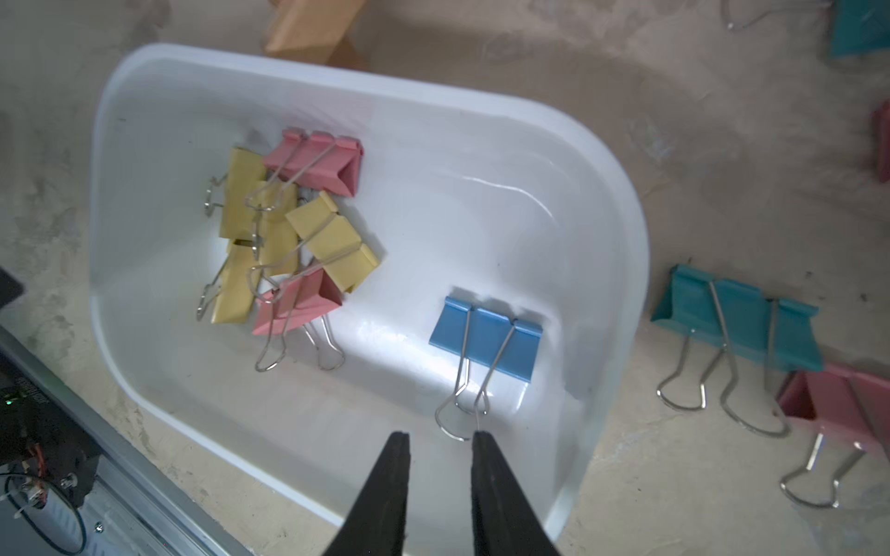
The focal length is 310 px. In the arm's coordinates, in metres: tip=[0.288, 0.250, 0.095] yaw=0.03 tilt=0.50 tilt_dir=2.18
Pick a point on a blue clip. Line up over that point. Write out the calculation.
Blue clip: at (486, 337)
Where the gripper would land: (483, 366)
Offset right in the picture: about 0.003 m
Offset up in the picture: about 0.018 m
Picture right, in the arm's axes = (cos(yaw), sin(yaw)) = (cos(0.03), sin(0.03)) = (1.000, 0.030)
Picture up, in the arm's axes = (-sin(yaw), cos(yaw)) = (-0.030, 1.000)
Move = offset right * picture right + offset up * picture up = 0.003 * (1.000, 0.030) + 0.018 * (-0.030, 1.000) = (0.002, 0.018) m
Target = tip + move = (0.288, 0.250) + (0.002, 0.018) = (0.290, 0.268) m
Distance to move = sqrt(0.002^2 + 0.018^2) = 0.018 m
Already lined up (within 0.02 m)? 0.018 < 0.02, so yes
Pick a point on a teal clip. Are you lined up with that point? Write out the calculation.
Teal clip: at (736, 317)
Where the gripper would land: (483, 366)
Offset right in the picture: about 0.104 m
Offset up in the picture: about 0.034 m
Picture right, in the arm's axes = (cos(yaw), sin(yaw)) = (cos(0.03), sin(0.03)) = (1.000, 0.030)
Picture up, in the arm's axes = (-sin(yaw), cos(yaw)) = (-0.030, 1.000)
Move = offset right * picture right + offset up * picture up = 0.104 * (1.000, 0.030) + 0.034 * (-0.030, 1.000) = (0.103, 0.037) m
Target = tip + move = (0.288, 0.250) + (0.103, 0.037) = (0.391, 0.287) m
Distance to move = sqrt(0.103^2 + 0.037^2) = 0.109 m
Lined up (within 0.02 m)? 0.109 >= 0.02, so no
